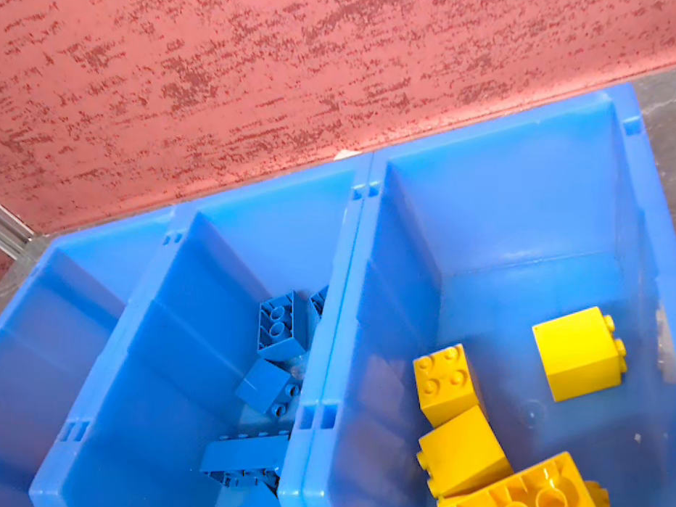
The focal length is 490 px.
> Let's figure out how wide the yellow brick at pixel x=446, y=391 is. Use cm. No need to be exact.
approximately 3 cm
